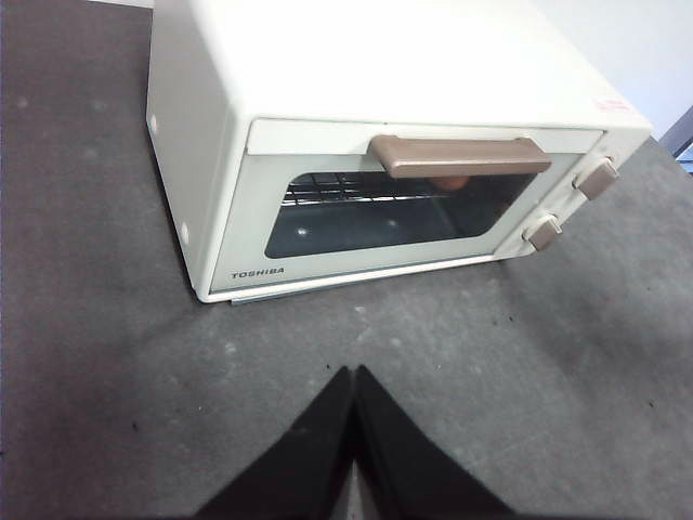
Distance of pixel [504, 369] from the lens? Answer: 47.2cm
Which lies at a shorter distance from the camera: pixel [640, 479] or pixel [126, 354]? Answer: pixel [126, 354]
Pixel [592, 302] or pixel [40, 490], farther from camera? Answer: pixel [592, 302]
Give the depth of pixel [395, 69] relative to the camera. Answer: 31.6cm
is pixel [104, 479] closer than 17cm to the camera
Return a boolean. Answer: false
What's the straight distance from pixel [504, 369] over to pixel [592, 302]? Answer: 18.8cm
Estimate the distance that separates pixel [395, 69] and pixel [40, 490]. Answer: 33.3cm
